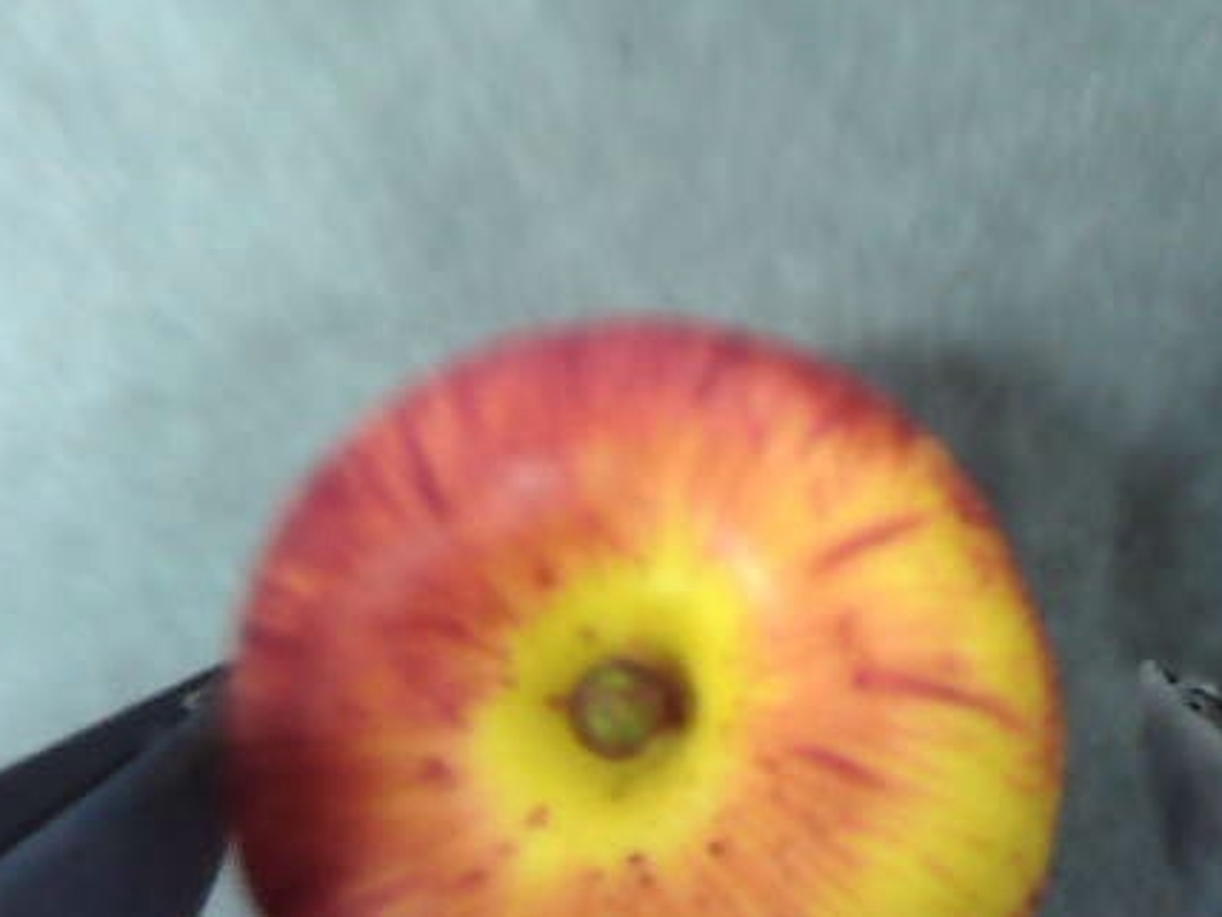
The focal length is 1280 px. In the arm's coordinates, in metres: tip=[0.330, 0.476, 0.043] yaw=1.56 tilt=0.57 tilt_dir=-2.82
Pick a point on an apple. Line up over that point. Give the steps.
Apple: pixel (643, 729)
Where the gripper would land: (724, 698)
Error right in the picture ~ 0.002 m
Error up in the picture ~ -0.001 m
Picture right, in the arm's axes = (cos(yaw), sin(yaw)) = (cos(1.56), sin(1.56)) = (0.011, 1.000)
Picture up, in the arm's axes = (-sin(yaw), cos(yaw)) = (-1.000, 0.011)
Move = error right * picture right + error up * picture up = 0.002 * (0.011, 1.000) + (-0.001) * (-1.000, 0.011) = (0.001, 0.002) m
Target = tip + move = (0.330, 0.476) + (0.001, 0.002) = (0.331, 0.478) m
Distance to move = sqrt(0.001**2 + 0.002**2) = 0.002 m
Lined up before the move (within 0.02 m)? 0.002 < 0.02, so yes
